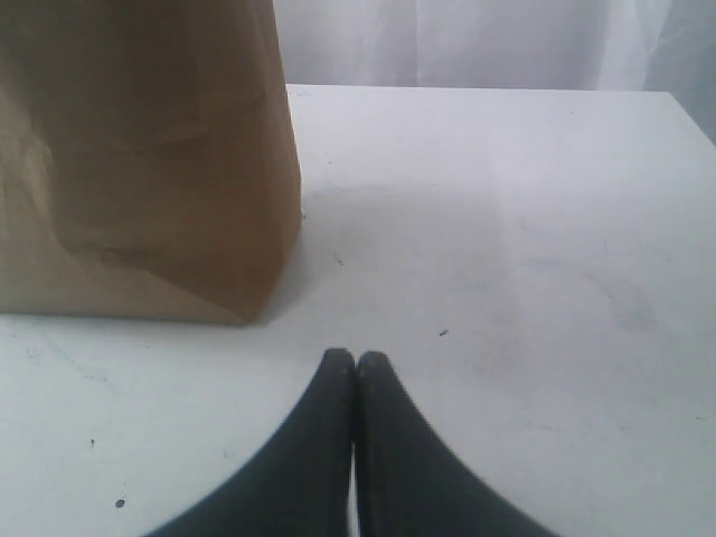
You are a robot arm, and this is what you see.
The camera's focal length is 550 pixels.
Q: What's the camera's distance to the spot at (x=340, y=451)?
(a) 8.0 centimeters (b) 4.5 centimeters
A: (a)
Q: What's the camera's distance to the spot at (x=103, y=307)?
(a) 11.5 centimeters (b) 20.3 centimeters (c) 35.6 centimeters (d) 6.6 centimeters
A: (c)
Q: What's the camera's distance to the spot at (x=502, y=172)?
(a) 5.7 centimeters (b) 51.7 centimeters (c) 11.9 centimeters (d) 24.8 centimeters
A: (b)
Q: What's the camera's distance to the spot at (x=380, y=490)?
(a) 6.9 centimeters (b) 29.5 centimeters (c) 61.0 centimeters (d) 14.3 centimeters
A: (a)
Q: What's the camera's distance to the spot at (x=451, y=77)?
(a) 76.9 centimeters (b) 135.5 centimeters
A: (a)
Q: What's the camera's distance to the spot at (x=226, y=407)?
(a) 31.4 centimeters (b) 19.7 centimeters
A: (a)
